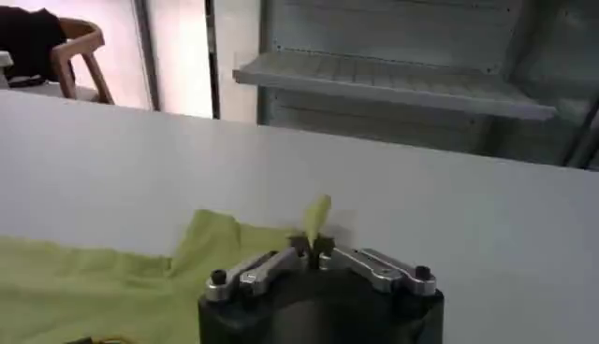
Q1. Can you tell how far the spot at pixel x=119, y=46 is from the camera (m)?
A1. 1.625 m

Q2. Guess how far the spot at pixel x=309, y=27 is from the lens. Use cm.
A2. 117.4 cm

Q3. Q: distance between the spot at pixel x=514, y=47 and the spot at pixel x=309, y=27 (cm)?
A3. 72.0 cm

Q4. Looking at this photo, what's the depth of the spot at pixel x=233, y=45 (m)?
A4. 1.042 m

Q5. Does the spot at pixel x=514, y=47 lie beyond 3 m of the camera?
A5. no

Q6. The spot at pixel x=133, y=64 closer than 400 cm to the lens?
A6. yes

